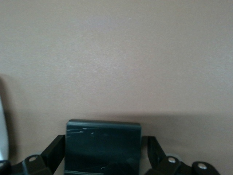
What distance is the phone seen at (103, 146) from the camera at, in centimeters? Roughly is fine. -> Estimated at 13 centimeters.
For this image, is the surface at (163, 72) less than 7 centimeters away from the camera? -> No
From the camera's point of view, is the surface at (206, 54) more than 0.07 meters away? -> Yes
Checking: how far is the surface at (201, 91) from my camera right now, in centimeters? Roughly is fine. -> It's about 15 centimeters away.
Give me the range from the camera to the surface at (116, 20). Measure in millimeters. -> It's about 157 millimeters away.
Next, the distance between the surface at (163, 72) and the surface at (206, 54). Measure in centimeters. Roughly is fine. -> About 5 centimeters.
